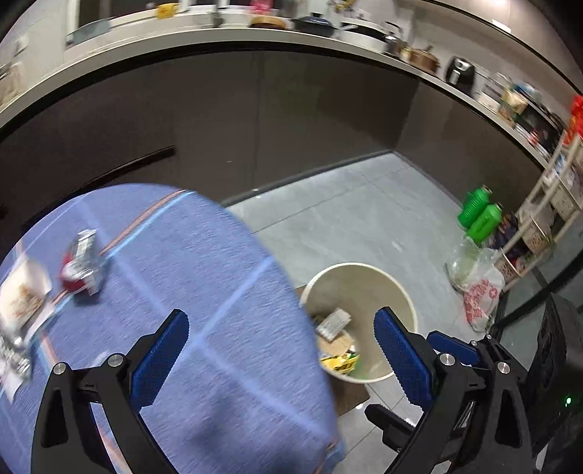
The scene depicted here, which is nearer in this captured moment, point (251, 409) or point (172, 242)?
point (251, 409)

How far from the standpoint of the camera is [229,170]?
941mm

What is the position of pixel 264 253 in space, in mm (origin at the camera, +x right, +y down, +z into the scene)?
(-30, 18, 253)

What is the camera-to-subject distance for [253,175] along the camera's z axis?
1.06 m

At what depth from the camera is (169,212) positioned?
27.2 cm

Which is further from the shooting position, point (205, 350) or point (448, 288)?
point (448, 288)

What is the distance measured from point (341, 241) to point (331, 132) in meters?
0.60

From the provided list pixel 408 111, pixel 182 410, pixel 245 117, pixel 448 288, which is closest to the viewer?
pixel 182 410

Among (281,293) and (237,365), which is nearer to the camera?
(237,365)

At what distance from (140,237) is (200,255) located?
0.293 feet

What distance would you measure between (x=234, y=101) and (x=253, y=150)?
0.845ft

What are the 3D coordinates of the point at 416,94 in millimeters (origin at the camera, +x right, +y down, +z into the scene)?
(970, -1106, 1354)

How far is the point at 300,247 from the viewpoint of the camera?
1001 mm

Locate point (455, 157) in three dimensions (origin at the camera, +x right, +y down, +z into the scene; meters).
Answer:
(1.216, -0.604, 1.331)

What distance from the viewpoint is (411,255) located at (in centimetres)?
107.1

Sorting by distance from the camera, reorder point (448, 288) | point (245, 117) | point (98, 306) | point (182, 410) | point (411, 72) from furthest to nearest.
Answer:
point (411, 72)
point (448, 288)
point (245, 117)
point (98, 306)
point (182, 410)

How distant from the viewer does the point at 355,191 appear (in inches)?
52.20

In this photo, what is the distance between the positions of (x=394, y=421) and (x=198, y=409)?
0.492ft

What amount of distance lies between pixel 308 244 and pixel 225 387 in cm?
87.4

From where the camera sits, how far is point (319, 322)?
0.49 meters

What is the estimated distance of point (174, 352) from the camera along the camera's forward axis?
85 millimetres

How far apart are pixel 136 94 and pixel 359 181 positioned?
1287mm

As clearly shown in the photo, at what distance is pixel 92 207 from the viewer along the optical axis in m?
0.26
